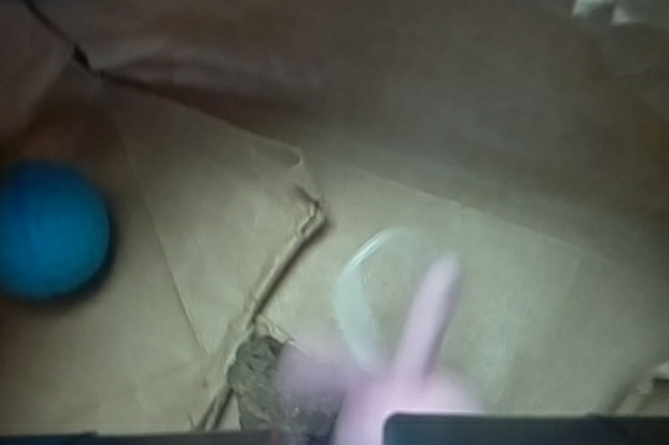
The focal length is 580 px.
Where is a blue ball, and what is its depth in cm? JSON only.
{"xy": [40, 228], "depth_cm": 15.6}
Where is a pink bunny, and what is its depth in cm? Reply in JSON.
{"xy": [417, 334], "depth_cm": 17.3}
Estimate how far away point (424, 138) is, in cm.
18.1
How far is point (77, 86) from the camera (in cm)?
19.1
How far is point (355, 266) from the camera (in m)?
0.179
